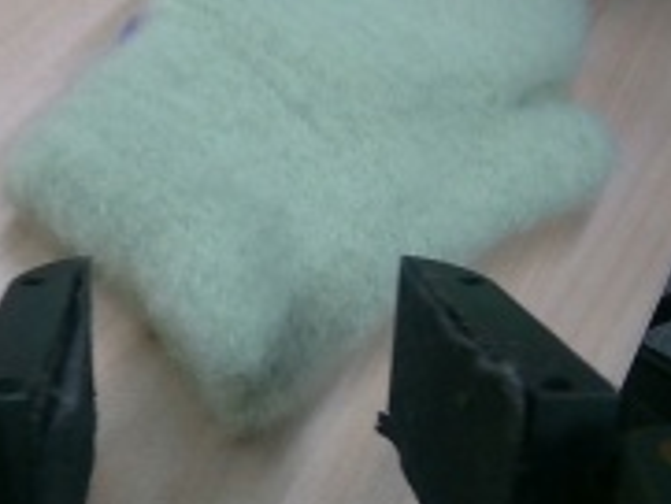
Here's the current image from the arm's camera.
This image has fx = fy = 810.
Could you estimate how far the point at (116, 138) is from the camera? 0.109 m.
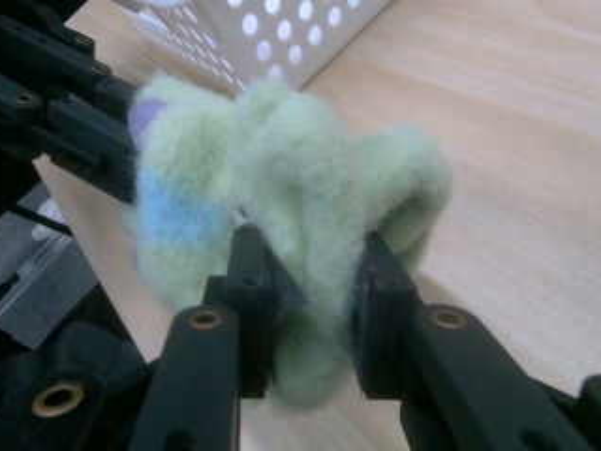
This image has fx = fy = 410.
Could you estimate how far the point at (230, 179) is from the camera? 0.090 m.
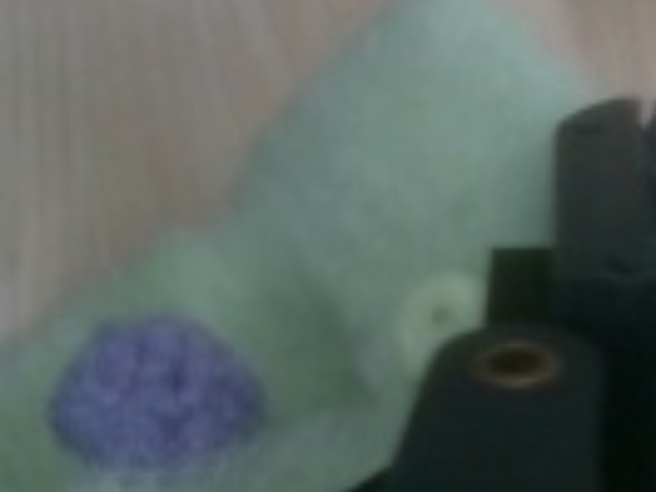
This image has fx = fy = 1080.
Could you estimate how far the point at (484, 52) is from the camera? 0.133 m.
